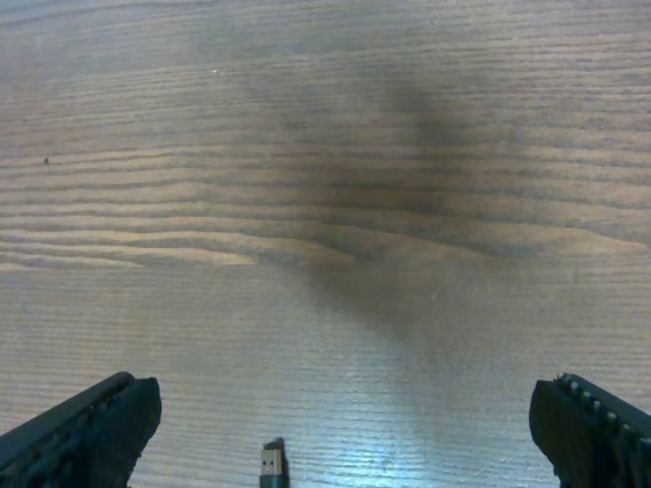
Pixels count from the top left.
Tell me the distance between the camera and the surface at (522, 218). 9.6 inches
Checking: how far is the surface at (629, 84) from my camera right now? 9.8 inches
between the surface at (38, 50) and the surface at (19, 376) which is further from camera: The surface at (38, 50)
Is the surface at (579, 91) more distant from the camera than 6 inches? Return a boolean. True
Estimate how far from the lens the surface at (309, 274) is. 10.2 inches
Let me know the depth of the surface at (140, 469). 10.0 inches
